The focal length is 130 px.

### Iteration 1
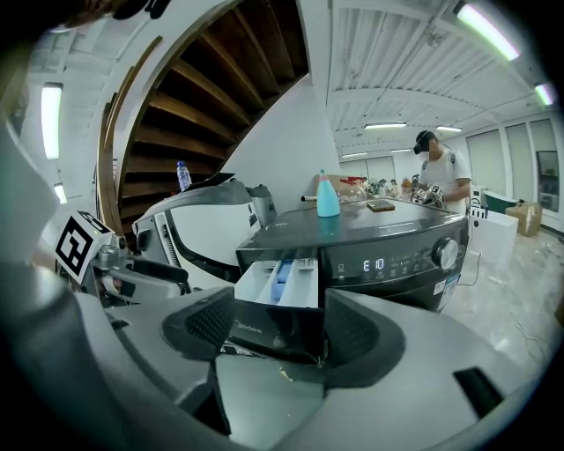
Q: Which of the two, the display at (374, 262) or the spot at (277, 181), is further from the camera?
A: The spot at (277, 181), it's more distant.
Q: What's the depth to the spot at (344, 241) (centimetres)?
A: It's roughly 23.5 centimetres from the lens.
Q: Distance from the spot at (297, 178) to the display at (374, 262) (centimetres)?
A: Looks like 157.3 centimetres.

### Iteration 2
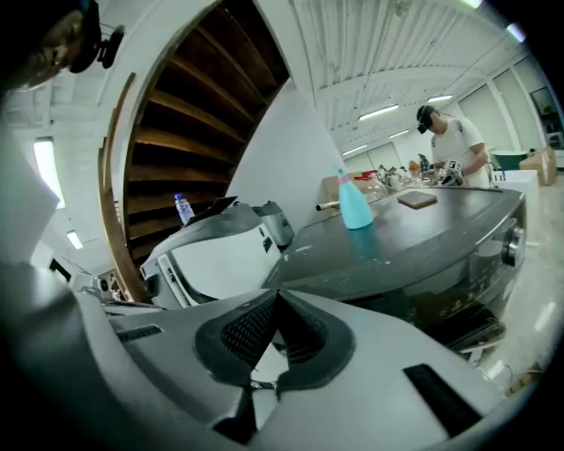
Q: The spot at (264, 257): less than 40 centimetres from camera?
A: No.
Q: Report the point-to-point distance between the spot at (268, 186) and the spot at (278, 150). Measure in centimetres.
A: That's roughly 46.7 centimetres.
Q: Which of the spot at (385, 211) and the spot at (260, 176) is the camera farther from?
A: The spot at (260, 176), I'd say.
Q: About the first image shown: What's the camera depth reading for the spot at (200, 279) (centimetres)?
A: The spot at (200, 279) sits about 50.1 centimetres away.
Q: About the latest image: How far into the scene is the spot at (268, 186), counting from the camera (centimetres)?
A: 163.3 centimetres, roughly.
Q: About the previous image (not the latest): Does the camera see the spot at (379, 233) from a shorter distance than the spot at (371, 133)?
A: Yes.
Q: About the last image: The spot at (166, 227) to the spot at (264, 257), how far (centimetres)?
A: I get 131.9 centimetres.
